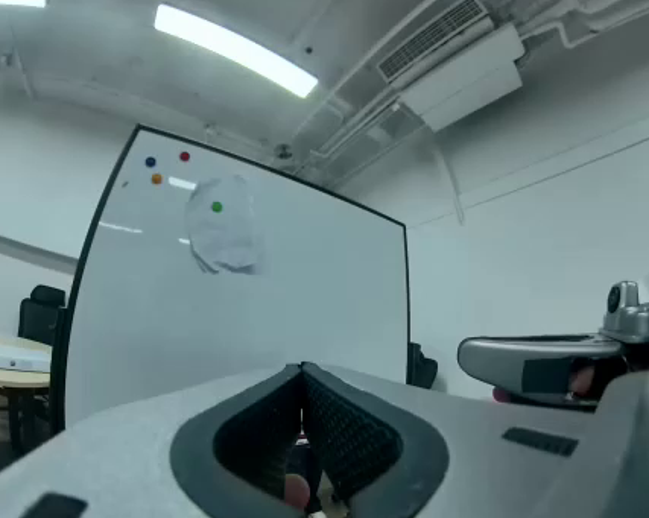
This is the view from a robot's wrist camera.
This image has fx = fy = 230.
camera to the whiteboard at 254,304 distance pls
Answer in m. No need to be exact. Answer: 0.64 meters
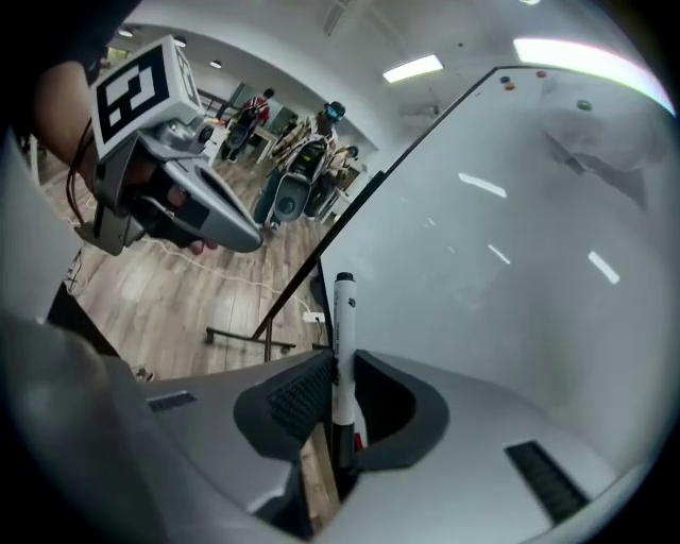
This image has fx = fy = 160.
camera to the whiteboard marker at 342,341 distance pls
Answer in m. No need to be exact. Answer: 0.11 meters
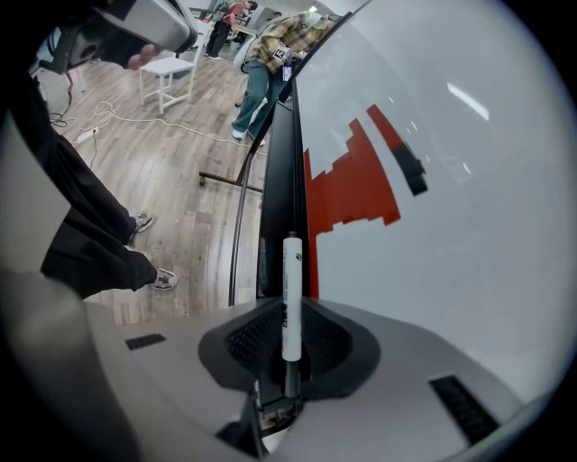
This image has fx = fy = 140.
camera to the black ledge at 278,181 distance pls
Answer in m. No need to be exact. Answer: 0.15 meters
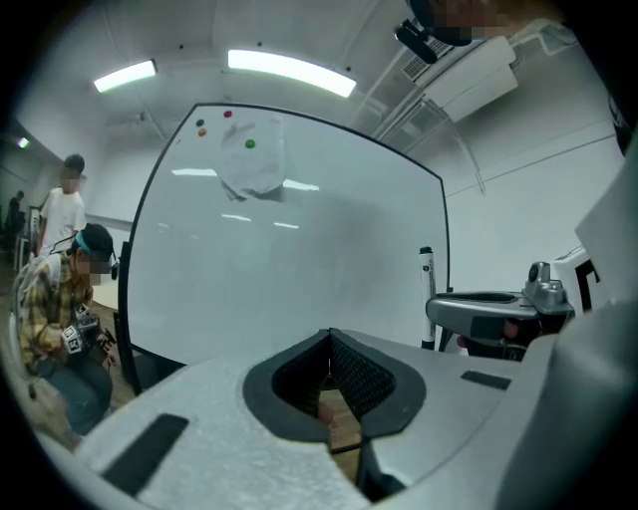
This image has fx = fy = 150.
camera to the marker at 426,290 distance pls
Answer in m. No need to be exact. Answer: 0.14 meters
